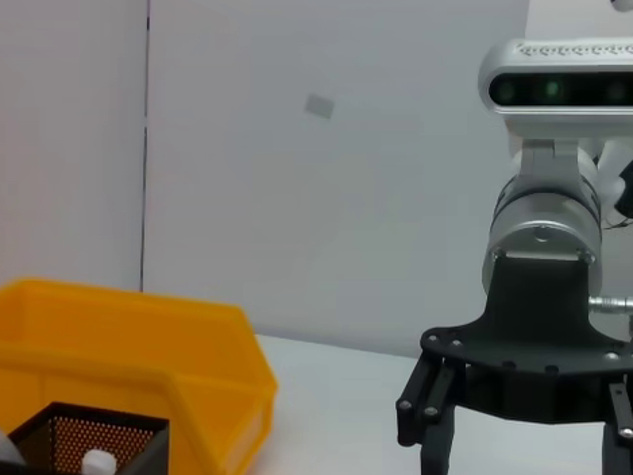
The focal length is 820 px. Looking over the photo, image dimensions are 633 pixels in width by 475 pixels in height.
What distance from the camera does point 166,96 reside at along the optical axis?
914mm

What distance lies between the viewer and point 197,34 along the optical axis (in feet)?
2.93

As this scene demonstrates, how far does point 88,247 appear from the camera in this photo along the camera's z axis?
0.84 m

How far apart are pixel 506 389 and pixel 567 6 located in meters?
2.26

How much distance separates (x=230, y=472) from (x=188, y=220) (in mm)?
450

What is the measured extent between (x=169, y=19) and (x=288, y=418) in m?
0.45

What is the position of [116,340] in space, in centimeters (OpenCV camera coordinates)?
(-15.7, 8.1, 64.7)

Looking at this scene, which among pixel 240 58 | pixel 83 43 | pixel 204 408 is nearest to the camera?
pixel 204 408

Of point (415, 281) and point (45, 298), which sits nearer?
point (45, 298)

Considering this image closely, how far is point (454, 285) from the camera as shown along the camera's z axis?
89.3cm

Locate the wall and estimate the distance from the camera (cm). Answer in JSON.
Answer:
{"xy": [313, 136], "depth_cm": 88.8}

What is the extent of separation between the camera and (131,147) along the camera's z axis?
2.974 ft

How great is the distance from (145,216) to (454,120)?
365 millimetres

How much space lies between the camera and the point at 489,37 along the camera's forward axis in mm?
831

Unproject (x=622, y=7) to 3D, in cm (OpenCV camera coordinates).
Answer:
(73.2, -55.0, 198.8)

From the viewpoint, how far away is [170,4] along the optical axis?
89.3 cm

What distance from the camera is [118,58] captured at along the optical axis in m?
0.85
